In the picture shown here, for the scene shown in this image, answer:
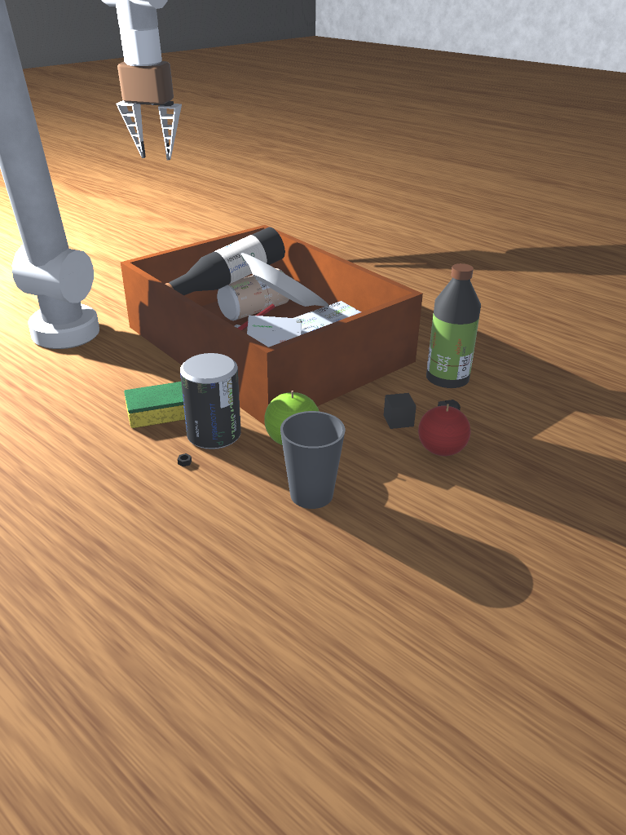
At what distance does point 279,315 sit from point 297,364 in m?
0.330

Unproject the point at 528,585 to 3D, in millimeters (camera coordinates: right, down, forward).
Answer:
(230, 179, 763)

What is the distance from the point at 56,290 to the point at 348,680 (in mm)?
774

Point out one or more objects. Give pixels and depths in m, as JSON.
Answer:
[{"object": "can", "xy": [247, 298], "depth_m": 1.240}]

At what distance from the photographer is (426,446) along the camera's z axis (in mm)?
935

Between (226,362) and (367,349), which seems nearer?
(226,362)

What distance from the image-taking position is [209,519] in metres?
0.842

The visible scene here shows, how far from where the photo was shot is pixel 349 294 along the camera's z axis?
1.213 meters

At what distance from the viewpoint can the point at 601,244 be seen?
1.625m

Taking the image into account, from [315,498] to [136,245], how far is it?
3.130ft

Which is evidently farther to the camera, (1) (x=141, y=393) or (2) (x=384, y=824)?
(1) (x=141, y=393)

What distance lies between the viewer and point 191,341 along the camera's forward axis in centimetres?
108.8

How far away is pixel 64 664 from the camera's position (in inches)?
26.46

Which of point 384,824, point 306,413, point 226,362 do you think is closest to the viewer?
point 384,824

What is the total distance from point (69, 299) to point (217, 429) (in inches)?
15.46

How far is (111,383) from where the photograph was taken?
1.093 metres

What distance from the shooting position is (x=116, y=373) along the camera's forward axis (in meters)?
1.118

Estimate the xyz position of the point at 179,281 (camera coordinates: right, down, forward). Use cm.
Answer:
(-22.0, -22.4, 117.8)
